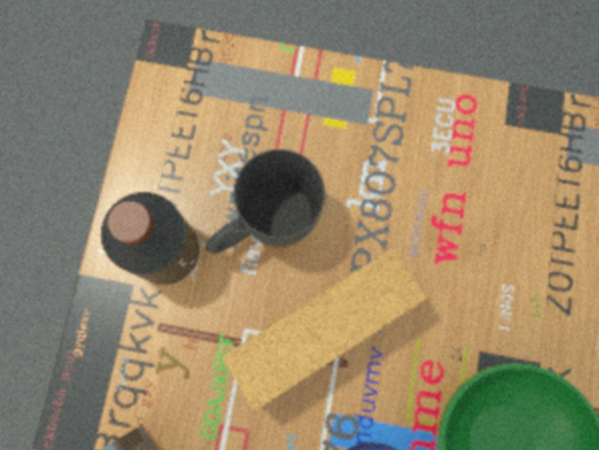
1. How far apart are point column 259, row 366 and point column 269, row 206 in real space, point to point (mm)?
161 mm
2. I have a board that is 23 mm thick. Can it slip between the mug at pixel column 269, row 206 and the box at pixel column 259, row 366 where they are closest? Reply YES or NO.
YES
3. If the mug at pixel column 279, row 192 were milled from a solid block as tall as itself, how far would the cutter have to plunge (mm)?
85 mm
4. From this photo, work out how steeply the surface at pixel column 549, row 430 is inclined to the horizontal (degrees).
32 degrees
